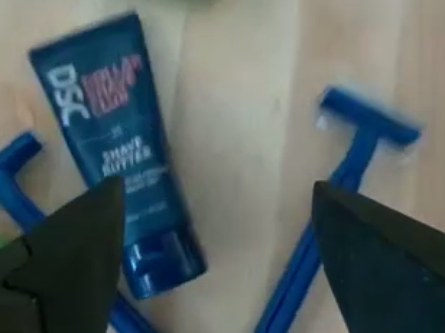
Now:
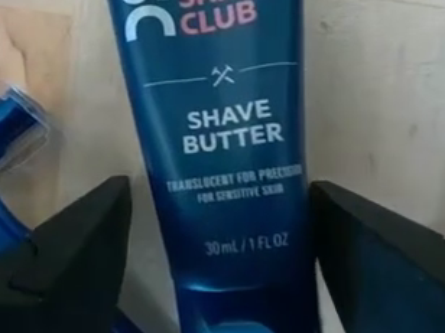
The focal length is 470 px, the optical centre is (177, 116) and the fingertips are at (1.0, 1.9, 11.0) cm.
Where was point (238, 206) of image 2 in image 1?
[137, 193]
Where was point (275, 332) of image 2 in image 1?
[163, 253]
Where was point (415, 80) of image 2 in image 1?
[259, 128]
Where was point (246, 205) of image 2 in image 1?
[140, 192]
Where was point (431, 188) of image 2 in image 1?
[274, 188]
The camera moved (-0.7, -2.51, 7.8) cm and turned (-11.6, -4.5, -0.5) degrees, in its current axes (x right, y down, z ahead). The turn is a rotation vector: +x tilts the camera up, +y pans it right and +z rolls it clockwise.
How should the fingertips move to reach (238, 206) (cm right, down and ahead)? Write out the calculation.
Match in image 1: (137, 193)
Lens distortion: small
With the camera's turn undone = (137, 193) rotated by (11.6, 4.5, 0.5) degrees = (174, 97)
Parallax in y = 97 − 206 = -109 px
Pixels from centre = 97 − 116 = -19 px
Depth = (focal length × move down − pixels from centre × move ahead) ÷ parallax = (470 × (-2.51) − (-19) × 7.8) ÷ (-109) = (-1179.7 − (-148.2)) ÷ (-109) = -1031.5 ÷ (-109) = 9.5 cm
Right of the camera = (x − centre x) × depth ÷ focal length = (238 − 177) × 9.5 ÷ 470 = 1.2 cm
Down from the camera = (y − centre y) × depth ÷ focal length = (206 − 116) × 9.5 ÷ 470 = 1.8 cm
Offset = (right, down, depth) − fingertips = (1.2, 1.8, 9.5) − (1.0, 1.9, 11.0) = (0.2, -0.1, -1.5) cm
Is that point where the fingertips would close? yes
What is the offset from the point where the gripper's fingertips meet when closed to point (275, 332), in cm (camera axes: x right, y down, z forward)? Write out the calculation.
Match in image 1: (163, 253)
Lens distortion: small
With the camera's turn undone = (163, 253) rotated by (11.6, 4.5, 0.5) degrees = (199, 154)
Parallax in y = 154 − 332 = -178 px
Pixels from centre = 154 − 116 = 38 px
Depth = (focal length × move down − pixels from centre × move ahead) ÷ parallax = (470 × (-2.51) − 38 × 7.8) ÷ (-178) = (-1179.7 − 296.4) ÷ (-178) = -1476.1 ÷ (-178) = 8.3 cm
Right of the camera = (x − centre x) × depth ÷ focal length = (275 − 177) × 8.3 ÷ 470 = 1.7 cm
Down from the camera = (y − centre y) × depth ÷ focal length = (332 − 116) × 8.3 ÷ 470 = 3.8 cm
Offset = (right, down, depth) − fingertips = (1.7, 3.8, 8.3) − (1.0, 1.9, 11.0) = (0.7, 1.9, -2.7) cm
Is that point where the fingertips would close? maybe
